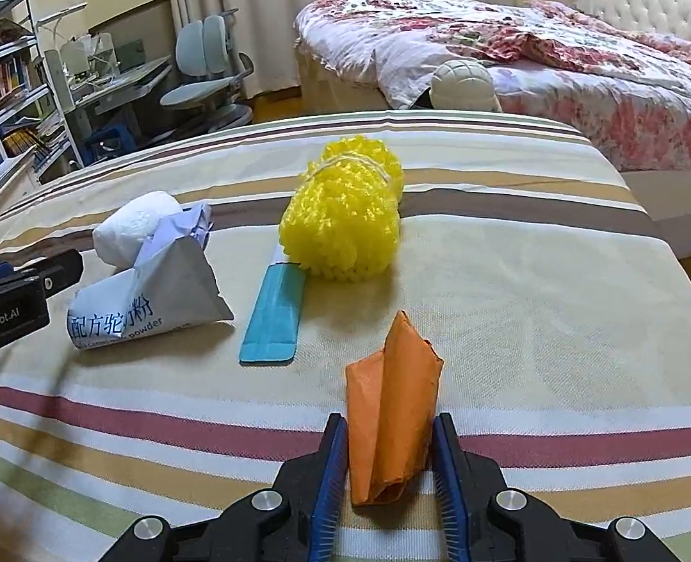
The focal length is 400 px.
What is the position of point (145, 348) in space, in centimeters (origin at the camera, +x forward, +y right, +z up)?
(16.7, -9.5, -2.9)

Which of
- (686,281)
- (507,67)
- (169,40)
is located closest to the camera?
(686,281)

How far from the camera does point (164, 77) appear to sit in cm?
216.8

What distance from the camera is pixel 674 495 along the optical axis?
0.084 metres

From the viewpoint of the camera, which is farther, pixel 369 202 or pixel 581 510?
pixel 369 202

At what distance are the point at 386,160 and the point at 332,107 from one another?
152.5 cm

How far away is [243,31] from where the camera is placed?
225.0 centimetres

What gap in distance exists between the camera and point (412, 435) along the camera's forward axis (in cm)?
10.0

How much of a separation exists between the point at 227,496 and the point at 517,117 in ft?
1.223

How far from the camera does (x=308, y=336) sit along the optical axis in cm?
15.8

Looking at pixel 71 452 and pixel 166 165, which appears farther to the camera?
pixel 166 165

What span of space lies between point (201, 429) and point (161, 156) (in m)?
0.331

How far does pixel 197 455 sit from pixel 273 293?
0.249 ft

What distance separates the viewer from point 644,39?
46.61 inches

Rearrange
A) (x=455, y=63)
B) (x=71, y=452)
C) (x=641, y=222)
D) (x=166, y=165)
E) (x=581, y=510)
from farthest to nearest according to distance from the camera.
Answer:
(x=455, y=63), (x=166, y=165), (x=641, y=222), (x=71, y=452), (x=581, y=510)

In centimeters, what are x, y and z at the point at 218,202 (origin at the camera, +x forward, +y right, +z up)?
(25.8, -8.8, 5.5)

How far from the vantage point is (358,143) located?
177 mm

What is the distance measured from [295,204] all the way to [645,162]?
869mm

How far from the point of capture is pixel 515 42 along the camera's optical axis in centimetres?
53.5

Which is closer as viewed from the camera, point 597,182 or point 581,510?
point 581,510

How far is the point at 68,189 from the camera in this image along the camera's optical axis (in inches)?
15.08

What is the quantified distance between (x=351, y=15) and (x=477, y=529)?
172.7 cm

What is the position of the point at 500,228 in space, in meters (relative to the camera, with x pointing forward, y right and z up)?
(0.196, 0.081, 0.029)
